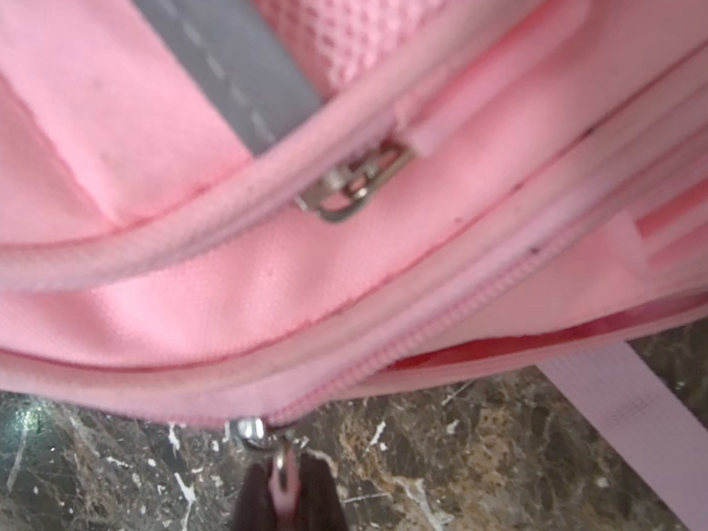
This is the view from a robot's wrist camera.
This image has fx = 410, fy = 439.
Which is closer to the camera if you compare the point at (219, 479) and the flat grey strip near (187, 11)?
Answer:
flat grey strip near (187, 11)
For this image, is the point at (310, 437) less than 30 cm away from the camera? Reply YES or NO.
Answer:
YES
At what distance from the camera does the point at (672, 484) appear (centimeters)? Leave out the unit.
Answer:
17.2
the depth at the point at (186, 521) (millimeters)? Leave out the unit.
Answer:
176
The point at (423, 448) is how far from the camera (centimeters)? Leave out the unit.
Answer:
16.8
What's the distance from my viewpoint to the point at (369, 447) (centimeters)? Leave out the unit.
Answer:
16.7
